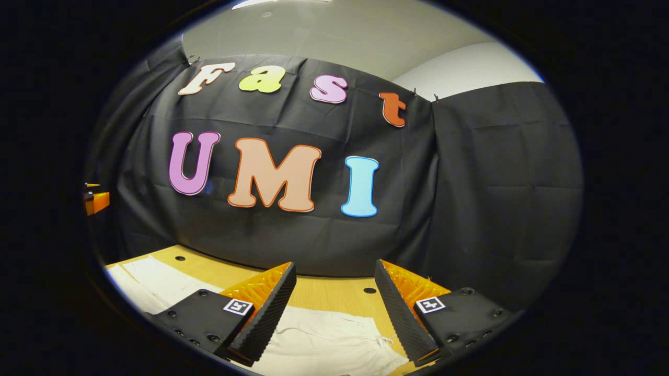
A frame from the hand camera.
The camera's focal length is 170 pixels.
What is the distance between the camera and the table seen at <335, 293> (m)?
0.541 m
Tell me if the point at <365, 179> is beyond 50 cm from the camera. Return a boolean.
true
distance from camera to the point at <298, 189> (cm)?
67.2 cm
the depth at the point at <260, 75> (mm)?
650 mm
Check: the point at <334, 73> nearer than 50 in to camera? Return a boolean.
true
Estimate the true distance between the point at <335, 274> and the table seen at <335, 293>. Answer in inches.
5.2 in
